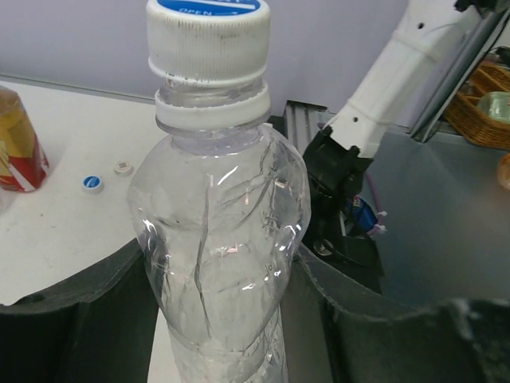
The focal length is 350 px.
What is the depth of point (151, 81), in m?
0.754
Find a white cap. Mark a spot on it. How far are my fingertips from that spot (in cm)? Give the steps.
Where the fingertips would meet: pixel (220, 235), depth ≈ 14.9 cm
White cap: pixel (207, 33), depth ≈ 7.3 cm
Ahead = object depth − fingertip depth = 7.3 − 14.9 = -7.6 cm
Right of the fingertips ≈ 0.0 cm
Down from the fingertips ≈ -5.1 cm
Total distance = √(ahead² + right² + down²) = √((-7.6)² + 0.0² + (-5.1)²) = 9.2 cm
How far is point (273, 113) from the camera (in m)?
0.791
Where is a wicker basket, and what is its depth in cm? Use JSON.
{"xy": [491, 133], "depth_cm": 73.7}
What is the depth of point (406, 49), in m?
0.382
